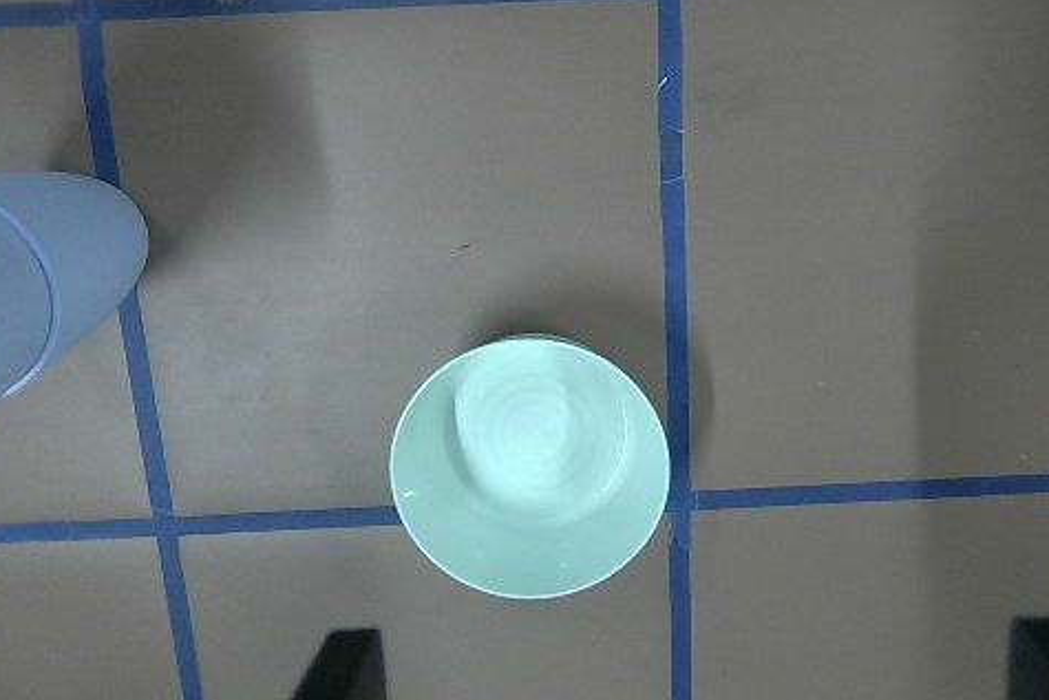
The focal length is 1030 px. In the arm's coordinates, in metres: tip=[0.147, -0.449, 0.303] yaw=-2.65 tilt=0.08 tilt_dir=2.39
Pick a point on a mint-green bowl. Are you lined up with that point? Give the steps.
Mint-green bowl: at (528, 462)
Going straight down, the gripper lands at: (627, 287)
Gap right in the picture ≈ -0.047 m
Gap up in the picture ≈ -0.082 m
Picture right, in the arm's axes = (cos(yaw), sin(yaw)) = (cos(-2.65), sin(-2.65)) = (-0.882, -0.472)
Picture up, in the arm's axes = (-sin(yaw), cos(yaw)) = (0.472, -0.882)
Move = gap right × picture right + gap up × picture up = -0.047 × (-0.882, -0.472) + (-0.082) × (0.472, -0.882) = (0.003, 0.095) m
New position = tip + move = (0.147, -0.449) + (0.003, 0.095) = (0.150, -0.354) m
Distance to move = √(0.003² + 0.095²) = 0.095 m
Lined up (within 0.02 m)? 0.095 ≥ 0.02, so no
